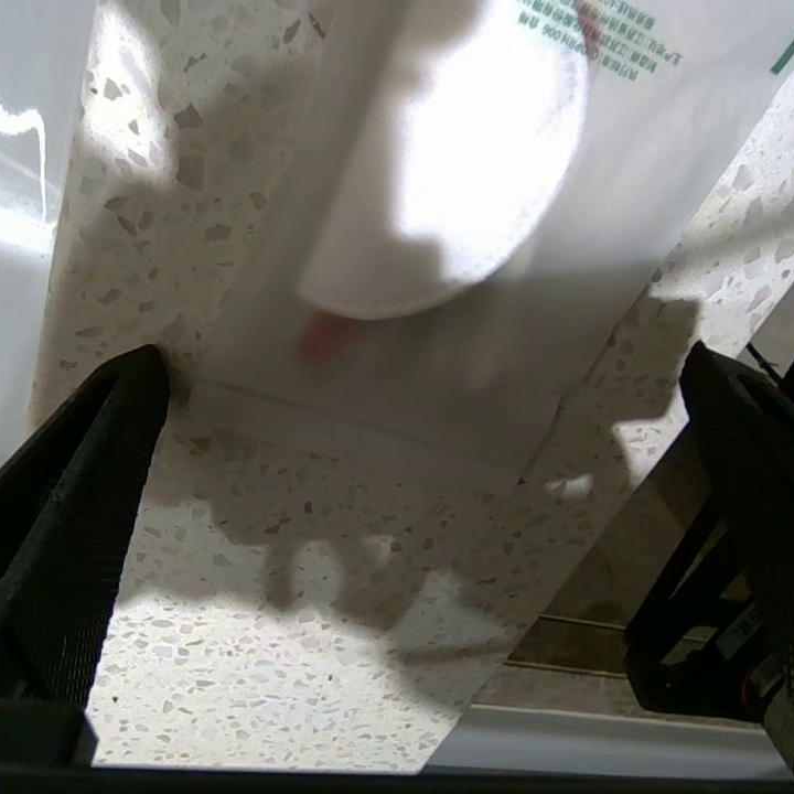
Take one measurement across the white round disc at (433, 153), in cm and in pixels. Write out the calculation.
True span ≈ 3.3 cm
Edges: (363, 124), (553, 202)
Apparent span = sqrt((553 - 363)^2 + (202 - 124)^2) = 205 px
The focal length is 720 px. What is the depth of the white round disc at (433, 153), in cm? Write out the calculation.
Depth = focal length * true span / apparent span = 720 * 3.3 / 205 = 11.6 cm
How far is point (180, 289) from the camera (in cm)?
12.0
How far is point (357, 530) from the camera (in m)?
0.159
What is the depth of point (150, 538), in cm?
15.2
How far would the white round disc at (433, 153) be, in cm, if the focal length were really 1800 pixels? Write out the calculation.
Depth = focal length * true span / apparent span = 1800 * 3.3 / 205 = 29.0 cm
